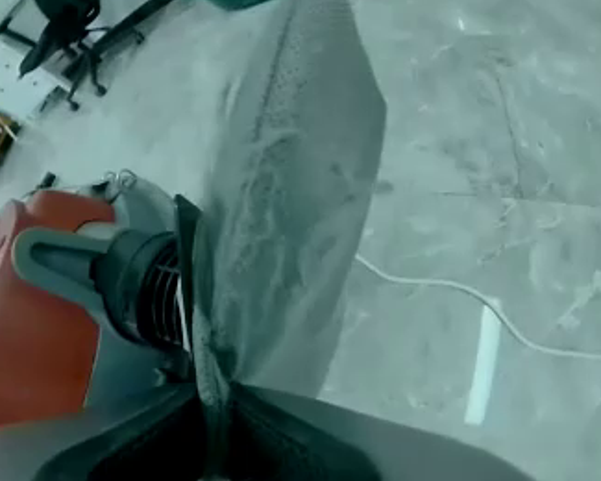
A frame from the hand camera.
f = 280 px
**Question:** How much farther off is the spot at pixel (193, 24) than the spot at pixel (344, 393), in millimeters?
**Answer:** 630 millimetres.

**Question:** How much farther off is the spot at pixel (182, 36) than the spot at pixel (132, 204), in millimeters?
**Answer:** 852 millimetres.

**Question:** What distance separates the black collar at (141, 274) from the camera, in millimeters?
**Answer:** 102 millimetres.

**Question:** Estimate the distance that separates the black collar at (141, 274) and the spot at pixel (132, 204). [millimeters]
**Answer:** 114 millimetres.

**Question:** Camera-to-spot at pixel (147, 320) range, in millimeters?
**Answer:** 102 millimetres.

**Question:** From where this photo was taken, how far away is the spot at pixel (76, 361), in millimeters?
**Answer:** 104 millimetres.

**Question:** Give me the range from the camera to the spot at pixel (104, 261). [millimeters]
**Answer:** 108 millimetres.

